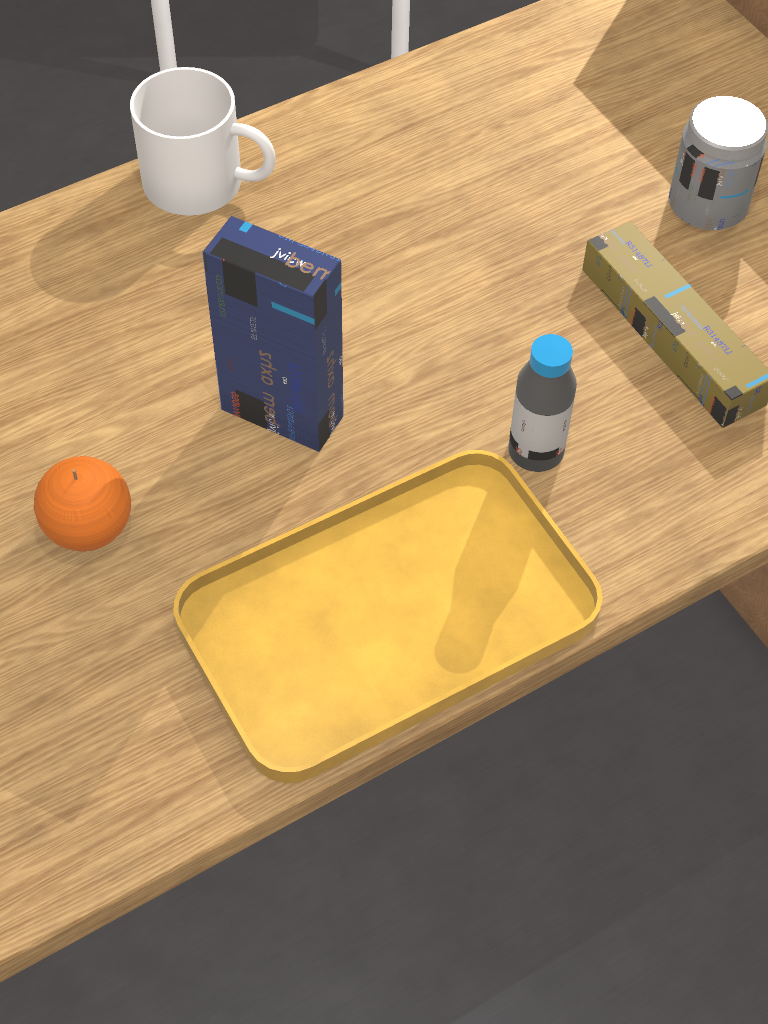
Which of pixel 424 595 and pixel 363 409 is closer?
pixel 424 595

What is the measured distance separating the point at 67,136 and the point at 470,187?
1.326m

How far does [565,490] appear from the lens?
120.7 cm

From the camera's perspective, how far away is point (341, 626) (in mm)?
1135

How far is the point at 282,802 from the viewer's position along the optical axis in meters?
1.062

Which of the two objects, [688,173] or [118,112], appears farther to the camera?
[118,112]

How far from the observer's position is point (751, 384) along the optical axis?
122.0 centimetres

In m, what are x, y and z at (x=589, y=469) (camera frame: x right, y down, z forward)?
(0.160, -0.033, 1.219)

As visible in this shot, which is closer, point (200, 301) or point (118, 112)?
point (200, 301)

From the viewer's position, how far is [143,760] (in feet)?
3.537

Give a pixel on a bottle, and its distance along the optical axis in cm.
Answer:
(543, 405), 114.7 cm

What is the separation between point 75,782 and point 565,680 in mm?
1029

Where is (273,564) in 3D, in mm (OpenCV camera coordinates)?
(-82, 39, 1163)

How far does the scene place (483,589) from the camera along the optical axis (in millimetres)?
1154

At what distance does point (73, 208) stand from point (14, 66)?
4.559 feet

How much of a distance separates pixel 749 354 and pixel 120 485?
1.640 ft

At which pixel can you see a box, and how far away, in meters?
[677,324], 1.253 meters

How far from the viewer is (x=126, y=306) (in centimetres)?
130.5

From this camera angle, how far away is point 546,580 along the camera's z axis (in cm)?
115.9
